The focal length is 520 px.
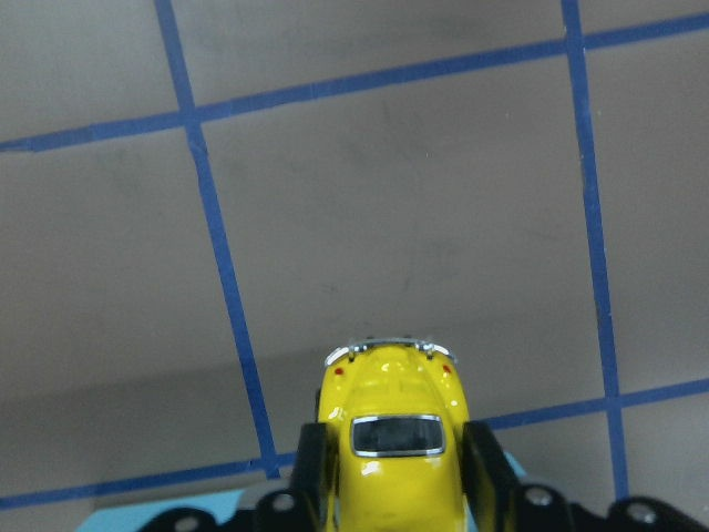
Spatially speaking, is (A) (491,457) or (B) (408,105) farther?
(B) (408,105)

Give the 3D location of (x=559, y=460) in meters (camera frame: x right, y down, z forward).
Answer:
(0.141, 0.135, 0.358)

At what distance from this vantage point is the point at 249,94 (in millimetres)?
316

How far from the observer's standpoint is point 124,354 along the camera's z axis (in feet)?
1.137

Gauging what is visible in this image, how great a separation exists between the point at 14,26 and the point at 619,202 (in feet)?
1.278

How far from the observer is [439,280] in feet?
1.103

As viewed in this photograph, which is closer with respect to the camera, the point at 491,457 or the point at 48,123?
the point at 491,457

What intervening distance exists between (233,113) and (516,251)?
19.9 cm

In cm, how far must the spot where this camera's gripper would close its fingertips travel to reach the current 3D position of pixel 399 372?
2.4

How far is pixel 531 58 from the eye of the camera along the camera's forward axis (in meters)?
0.312

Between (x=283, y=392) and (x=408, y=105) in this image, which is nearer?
(x=408, y=105)

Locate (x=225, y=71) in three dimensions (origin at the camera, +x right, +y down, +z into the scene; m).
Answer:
(-0.080, -0.119, 0.314)

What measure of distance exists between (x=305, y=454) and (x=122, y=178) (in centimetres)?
25.6

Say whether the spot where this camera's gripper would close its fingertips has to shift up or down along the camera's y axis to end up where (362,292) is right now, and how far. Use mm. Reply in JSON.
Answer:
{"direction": "up", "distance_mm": 41}

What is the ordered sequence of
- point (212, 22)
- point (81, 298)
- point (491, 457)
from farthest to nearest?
point (81, 298) > point (212, 22) > point (491, 457)

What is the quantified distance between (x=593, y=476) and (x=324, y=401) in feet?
0.933

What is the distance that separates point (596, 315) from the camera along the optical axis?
34.0cm

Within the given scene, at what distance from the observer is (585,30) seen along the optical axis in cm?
30.9

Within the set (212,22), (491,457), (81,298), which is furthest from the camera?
(81,298)

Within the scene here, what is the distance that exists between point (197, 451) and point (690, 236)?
35.9 centimetres

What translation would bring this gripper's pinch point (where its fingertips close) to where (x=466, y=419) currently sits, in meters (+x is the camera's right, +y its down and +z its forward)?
(0.023, -0.009, 0.002)

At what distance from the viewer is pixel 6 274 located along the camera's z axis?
337 mm

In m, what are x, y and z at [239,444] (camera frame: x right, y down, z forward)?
(-0.081, 0.124, 0.358)

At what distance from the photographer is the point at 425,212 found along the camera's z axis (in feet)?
1.077

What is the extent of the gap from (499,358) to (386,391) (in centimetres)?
21.2

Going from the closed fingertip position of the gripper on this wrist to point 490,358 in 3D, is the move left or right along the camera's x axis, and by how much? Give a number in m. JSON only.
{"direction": "right", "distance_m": 0.078}

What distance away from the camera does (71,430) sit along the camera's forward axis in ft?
1.170
